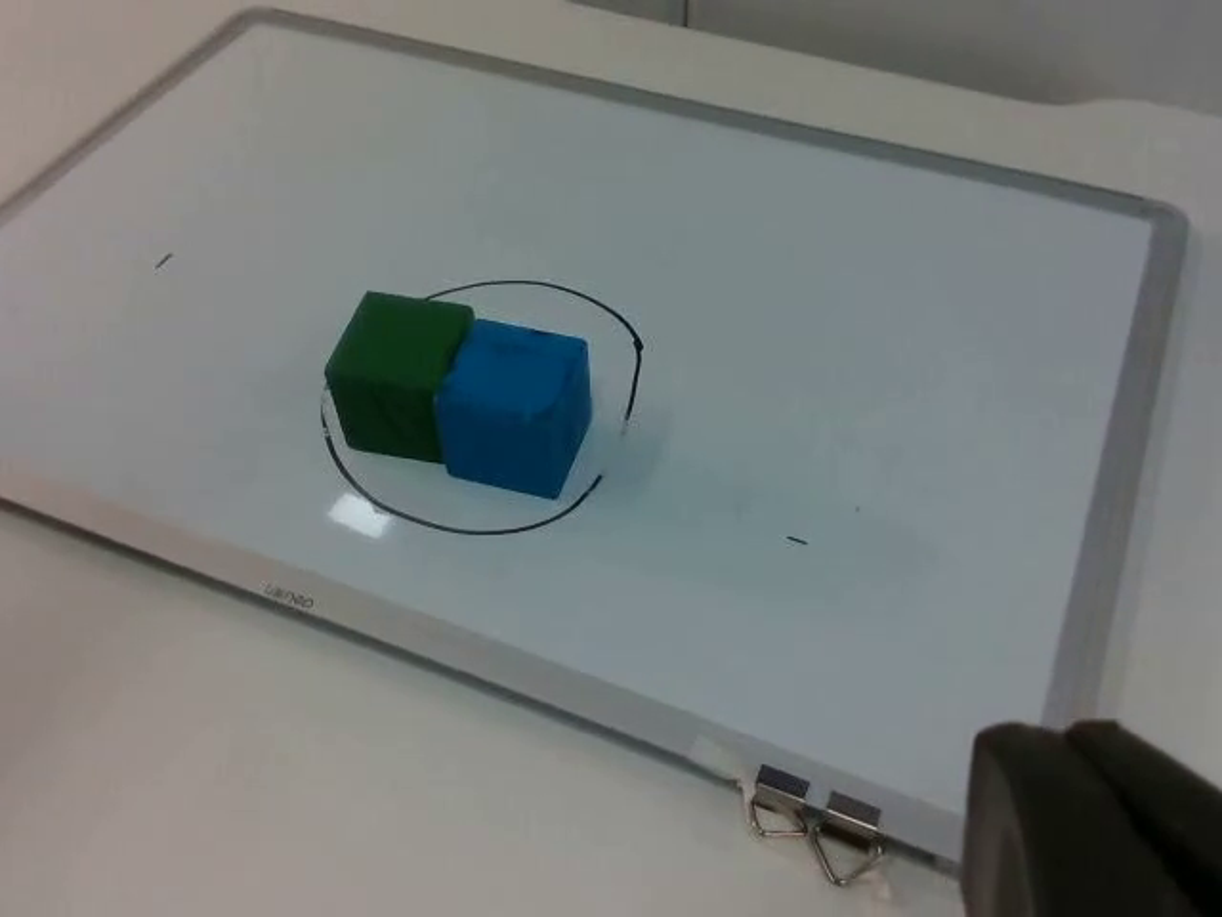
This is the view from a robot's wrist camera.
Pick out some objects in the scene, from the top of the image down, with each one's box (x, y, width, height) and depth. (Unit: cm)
- whiteboard: [0, 11, 1186, 851]; 48.8 cm
- green cube: [325, 292, 149, 170]; 47.2 cm
- blue cube: [435, 319, 157, 180]; 45.7 cm

